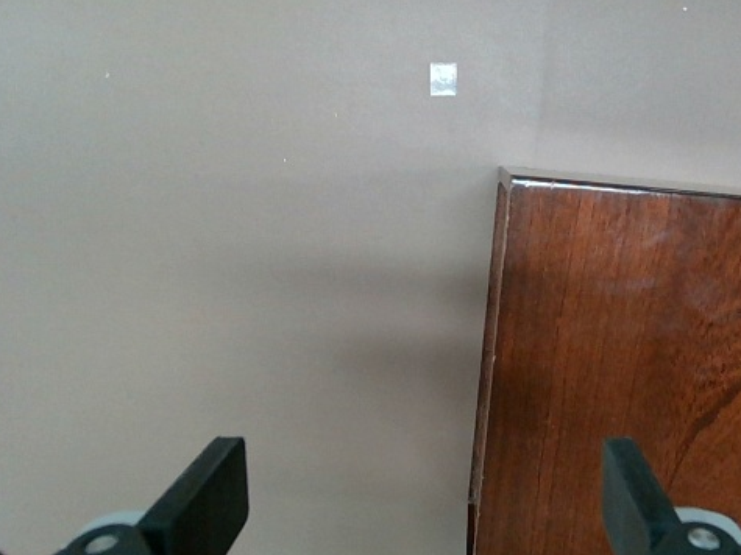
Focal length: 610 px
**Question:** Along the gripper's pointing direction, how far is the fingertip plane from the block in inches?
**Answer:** 8.0 inches

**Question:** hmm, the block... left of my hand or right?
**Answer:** right

